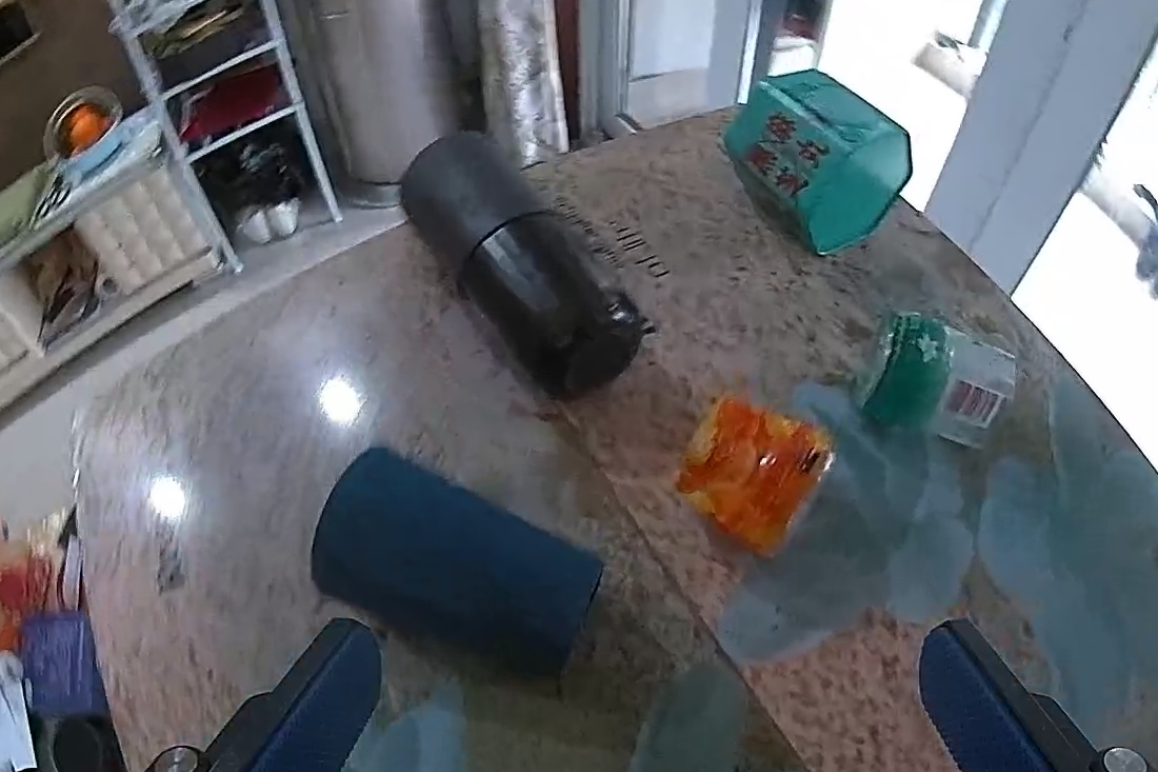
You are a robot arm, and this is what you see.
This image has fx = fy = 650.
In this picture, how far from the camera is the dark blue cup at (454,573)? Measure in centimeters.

Depth: 24 cm.

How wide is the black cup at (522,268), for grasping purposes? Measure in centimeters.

Something like 7 cm.

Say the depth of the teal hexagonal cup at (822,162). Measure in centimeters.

36 cm from the camera.

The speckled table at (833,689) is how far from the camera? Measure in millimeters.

About 290 mm.

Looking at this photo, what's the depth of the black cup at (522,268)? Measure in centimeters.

Maybe 32 cm.

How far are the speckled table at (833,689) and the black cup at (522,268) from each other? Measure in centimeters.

Just about 26 cm.

